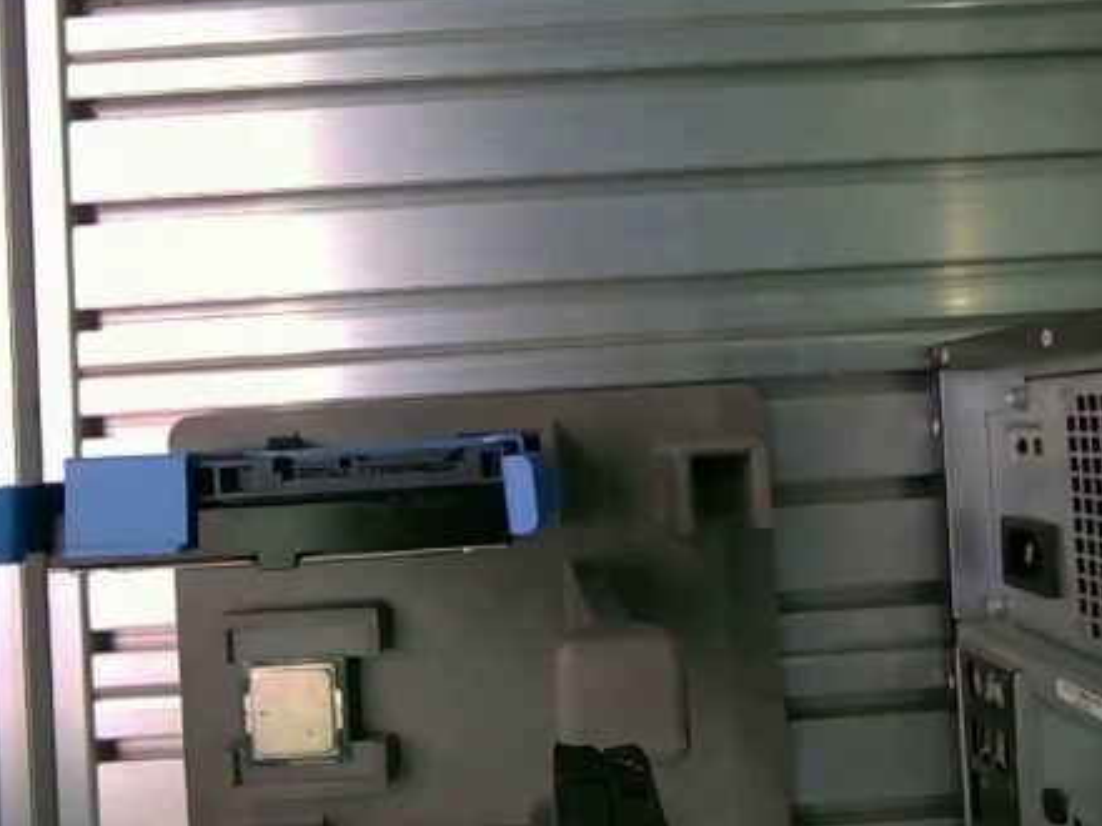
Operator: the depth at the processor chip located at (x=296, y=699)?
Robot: roughly 343 millimetres
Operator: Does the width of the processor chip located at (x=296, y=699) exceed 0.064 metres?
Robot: no
